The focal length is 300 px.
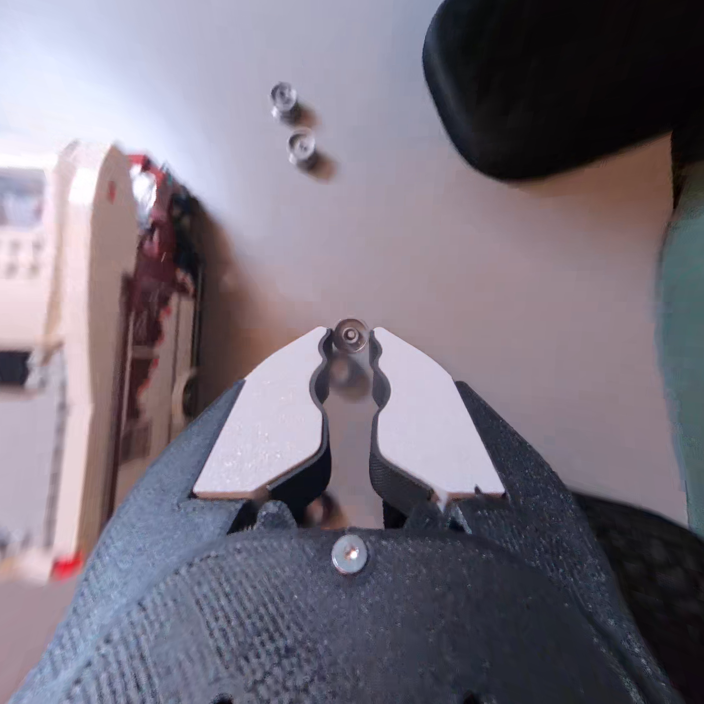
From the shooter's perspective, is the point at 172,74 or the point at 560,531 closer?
the point at 560,531

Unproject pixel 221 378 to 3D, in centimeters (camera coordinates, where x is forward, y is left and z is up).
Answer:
(18.3, 8.1, -1.7)

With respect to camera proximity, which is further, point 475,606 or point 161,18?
point 161,18

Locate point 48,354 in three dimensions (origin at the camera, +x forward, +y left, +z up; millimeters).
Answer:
(108, 111, -1)

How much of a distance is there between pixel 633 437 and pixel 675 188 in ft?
0.52

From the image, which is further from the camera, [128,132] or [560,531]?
[128,132]

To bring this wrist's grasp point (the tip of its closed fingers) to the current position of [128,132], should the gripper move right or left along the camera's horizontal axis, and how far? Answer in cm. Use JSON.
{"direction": "left", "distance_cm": 14.5}

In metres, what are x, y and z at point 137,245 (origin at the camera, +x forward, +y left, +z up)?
(0.132, 0.096, 0.048)

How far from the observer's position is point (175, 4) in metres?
0.20

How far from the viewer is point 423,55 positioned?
188 mm

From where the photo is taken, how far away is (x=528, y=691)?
0.04 meters

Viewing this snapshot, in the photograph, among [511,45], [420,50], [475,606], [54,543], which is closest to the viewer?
[475,606]

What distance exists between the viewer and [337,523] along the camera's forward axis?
0.18m

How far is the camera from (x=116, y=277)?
11.8 cm

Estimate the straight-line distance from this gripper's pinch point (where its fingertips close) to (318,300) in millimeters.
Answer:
52

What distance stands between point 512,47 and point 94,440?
0.951 feet

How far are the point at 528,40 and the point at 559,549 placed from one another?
0.26m

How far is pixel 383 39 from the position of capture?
0.19 m

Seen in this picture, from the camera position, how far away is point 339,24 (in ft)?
0.64

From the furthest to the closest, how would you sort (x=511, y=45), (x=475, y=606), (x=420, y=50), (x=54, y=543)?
(x=420, y=50) → (x=511, y=45) → (x=54, y=543) → (x=475, y=606)

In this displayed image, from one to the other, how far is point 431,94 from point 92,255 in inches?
8.40

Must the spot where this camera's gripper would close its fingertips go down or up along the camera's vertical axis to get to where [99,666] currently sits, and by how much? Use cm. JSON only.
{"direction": "down", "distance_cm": 5.0}

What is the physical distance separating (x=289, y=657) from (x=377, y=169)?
21.9cm

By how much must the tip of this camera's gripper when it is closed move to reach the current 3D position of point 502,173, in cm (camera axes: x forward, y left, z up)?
(3.9, -9.4, 10.2)

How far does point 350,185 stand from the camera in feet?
0.62

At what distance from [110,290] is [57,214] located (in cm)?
3.0

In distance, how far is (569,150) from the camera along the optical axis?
0.574 feet
